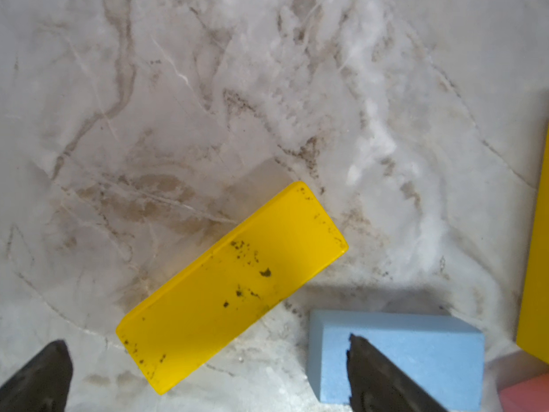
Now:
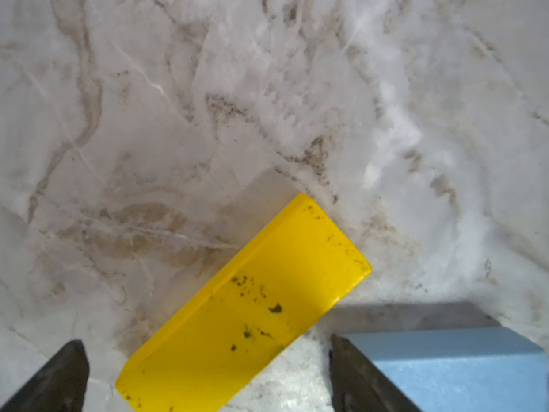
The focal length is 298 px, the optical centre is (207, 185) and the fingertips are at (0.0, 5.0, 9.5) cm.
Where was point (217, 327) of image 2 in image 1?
[213, 284]
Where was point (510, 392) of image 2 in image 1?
[454, 365]
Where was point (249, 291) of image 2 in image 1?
[244, 255]
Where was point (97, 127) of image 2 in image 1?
[127, 103]
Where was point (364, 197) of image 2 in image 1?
[346, 192]
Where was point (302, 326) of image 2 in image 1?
[286, 291]
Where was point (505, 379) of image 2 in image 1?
[450, 354]
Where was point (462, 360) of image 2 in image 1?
[418, 335]
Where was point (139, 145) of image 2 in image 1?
[161, 124]
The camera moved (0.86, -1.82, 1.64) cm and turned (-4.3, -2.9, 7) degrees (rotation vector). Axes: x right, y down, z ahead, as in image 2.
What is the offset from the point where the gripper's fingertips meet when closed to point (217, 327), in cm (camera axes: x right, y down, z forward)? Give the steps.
Same point in image 1: (213, 284)
Lens distortion: small
With the camera's turn undone = (213, 284) rotated by (4.3, 2.9, -7) degrees = (238, 258)
Shift in y = 258 − 327 = -69 px
Pixels from centre = 258 − 185 = 73 px
Depth = (focal length × move down − pixels from centre × move ahead) ÷ shift = (298 × (-1.82) − 73 × 1.64) ÷ (-69) = (-542.36 − 119.72) ÷ (-69) = -662.08 ÷ (-69) = 9.6 cm
Right of the camera ≈ 0.3 cm
Down from the camera ≈ 4.3 cm
From the fingertips = (right, down, depth) − fingertips = (0.3, 4.3, 9.6) − (0.0, 5.0, 9.5) = (0.3, -0.7, 0.1) cm
If I closed now, would that point be between the fingertips? yes
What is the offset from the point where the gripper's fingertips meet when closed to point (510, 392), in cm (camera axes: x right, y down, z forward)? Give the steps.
Same point in image 1: (454, 365)
Lens distortion: small
With the camera's turn undone = (454, 365) rotated by (4.3, 2.9, -7) degrees = (490, 311)
Shift in y = 311 − 392 = -81 px
Pixels from centre = 311 − 185 = 126 px
Depth = (focal length × move down − pixels from centre × move ahead) ÷ shift = (298 × (-1.82) − 126 × 1.64) ÷ (-81) = (-542.36 − 206.64) ÷ (-81) = -749 ÷ (-81) = 9.2 cm
Right of the camera ≈ 9.4 cm
Down from the camera ≈ 6.0 cm
From the fingertips = (right, down, depth) − fingertips = (9.4, 6.0, 9.2) − (0.0, 5.0, 9.5) = (9.4, 1.0, -0.3) cm
If I closed now, would that point be between the fingertips? no
